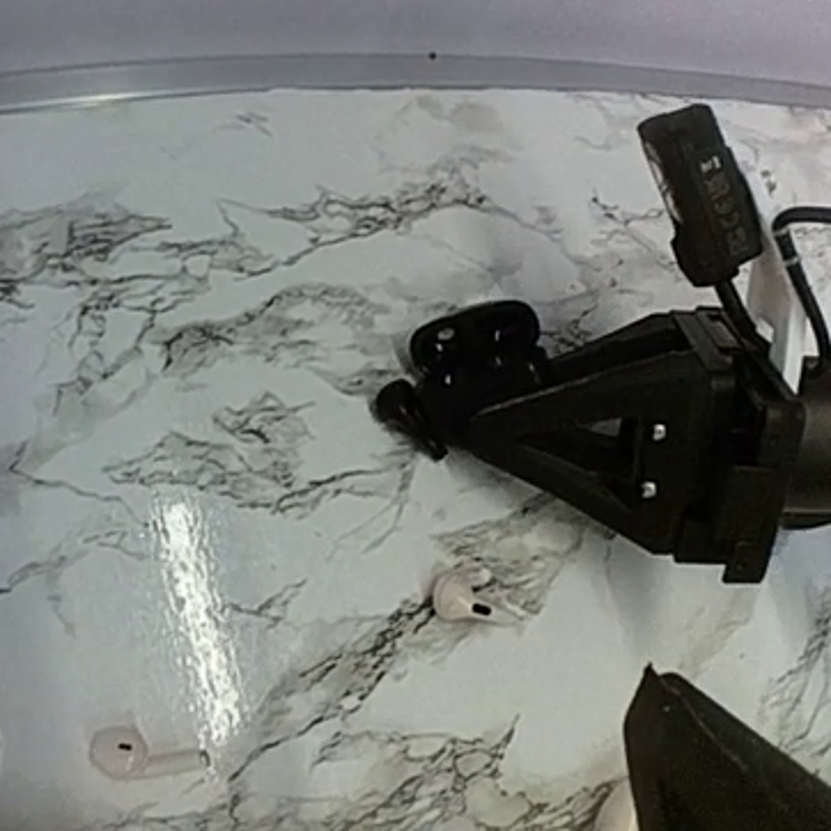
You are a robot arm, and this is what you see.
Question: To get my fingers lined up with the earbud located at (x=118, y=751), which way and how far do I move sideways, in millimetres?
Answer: Left by 58 millimetres.

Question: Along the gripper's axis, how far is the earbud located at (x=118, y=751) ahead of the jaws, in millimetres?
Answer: 74 millimetres.

